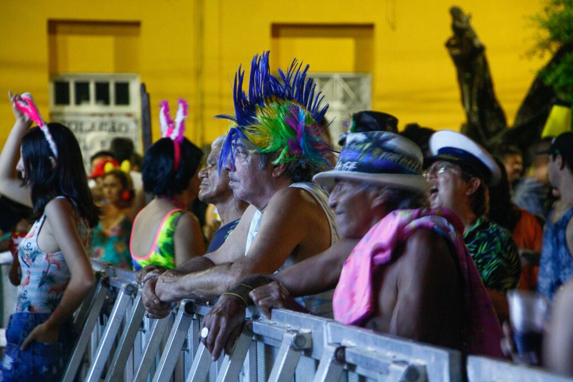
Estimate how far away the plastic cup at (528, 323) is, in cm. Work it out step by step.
Endpoints: (529, 292), (520, 363)
Actual span ≈ 15.6 cm
Apparent span = √((529 - 520)² + (363 - 292)²) = 72 px
Focal length ≈ 2090 px
Distance from the camera = focal length × actual span / apparent span = 2090 × 15.6 / 72 = 452.8 cm
